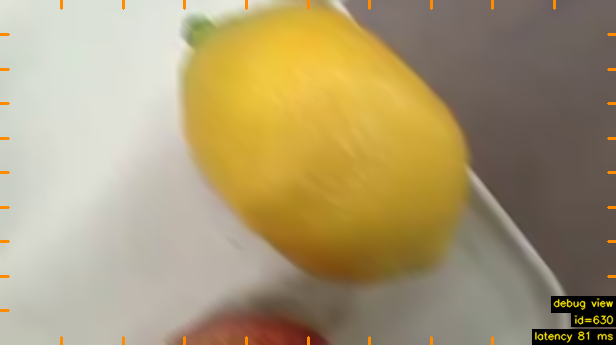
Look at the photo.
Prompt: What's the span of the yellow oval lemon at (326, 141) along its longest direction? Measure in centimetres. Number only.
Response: 9.4

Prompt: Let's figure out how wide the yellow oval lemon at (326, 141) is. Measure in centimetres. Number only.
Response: 5.5

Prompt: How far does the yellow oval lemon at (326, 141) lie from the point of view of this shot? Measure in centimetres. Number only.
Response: 14.7

